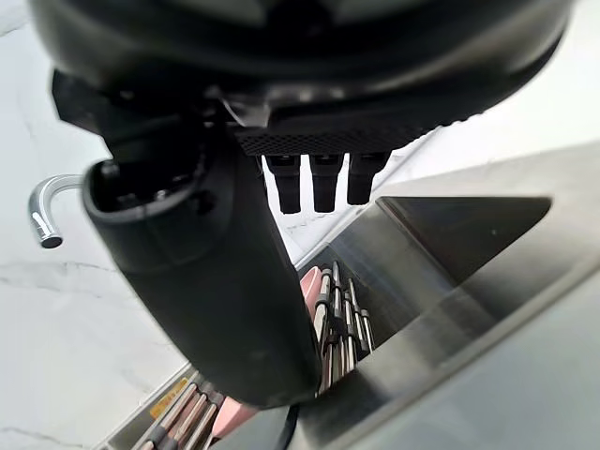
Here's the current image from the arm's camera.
Q1. Give me the depth of the spot at pixel column 127, row 427. Answer in inches.
A1. 20

Q2. Looking at this photo, what's the depth of the spot at pixel column 461, row 297? Answer in inches.
A2. 3

Q3. depth of the spot at pixel column 115, row 372
Answer in inches.
A3. 24

Q4. What is the direct line distance between the spot at pixel column 127, row 427 and the spot at pixel column 245, row 213? Answer in inches.
A4. 25

